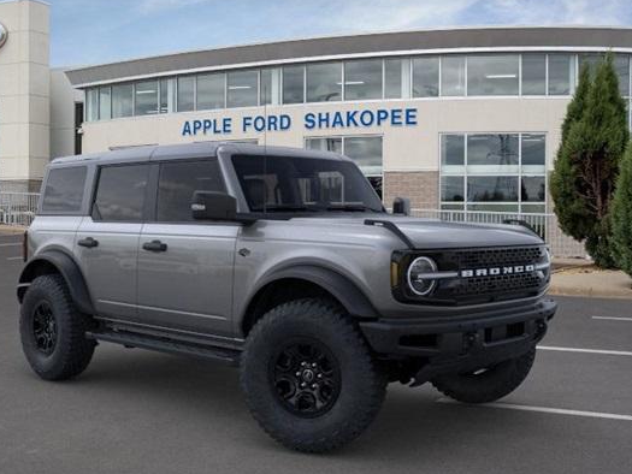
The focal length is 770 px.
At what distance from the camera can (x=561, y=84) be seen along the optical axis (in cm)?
2571

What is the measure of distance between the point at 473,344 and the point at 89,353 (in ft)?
11.0

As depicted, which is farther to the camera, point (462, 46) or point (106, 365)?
point (462, 46)

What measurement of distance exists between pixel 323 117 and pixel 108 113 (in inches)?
431

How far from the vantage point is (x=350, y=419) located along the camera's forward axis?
4.46 m

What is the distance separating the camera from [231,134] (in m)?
29.1

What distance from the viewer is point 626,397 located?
243 inches

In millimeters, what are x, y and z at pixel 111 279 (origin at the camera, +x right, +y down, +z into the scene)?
(-1602, 335, 6021)

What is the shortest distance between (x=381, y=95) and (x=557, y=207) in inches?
445

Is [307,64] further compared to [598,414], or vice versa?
[307,64]

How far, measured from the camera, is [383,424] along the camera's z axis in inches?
211

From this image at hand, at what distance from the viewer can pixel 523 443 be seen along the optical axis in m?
4.96

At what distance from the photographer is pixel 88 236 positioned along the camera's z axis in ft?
20.6

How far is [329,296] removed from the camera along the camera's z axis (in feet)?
15.7

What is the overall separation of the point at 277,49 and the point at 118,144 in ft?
28.2

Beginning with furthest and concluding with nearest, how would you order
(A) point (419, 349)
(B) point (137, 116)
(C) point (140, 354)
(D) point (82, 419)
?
1. (B) point (137, 116)
2. (C) point (140, 354)
3. (D) point (82, 419)
4. (A) point (419, 349)

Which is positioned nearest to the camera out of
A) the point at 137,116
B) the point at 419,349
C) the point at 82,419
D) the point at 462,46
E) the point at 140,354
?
the point at 419,349

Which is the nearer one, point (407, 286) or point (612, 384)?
point (407, 286)

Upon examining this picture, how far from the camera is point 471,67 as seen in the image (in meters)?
26.1

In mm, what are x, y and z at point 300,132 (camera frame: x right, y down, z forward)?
(-570, -3790, 28050)

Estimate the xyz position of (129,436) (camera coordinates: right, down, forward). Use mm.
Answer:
(-1198, 1279, 4966)

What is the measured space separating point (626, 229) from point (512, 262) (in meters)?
9.52

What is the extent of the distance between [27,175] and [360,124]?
57.1 feet
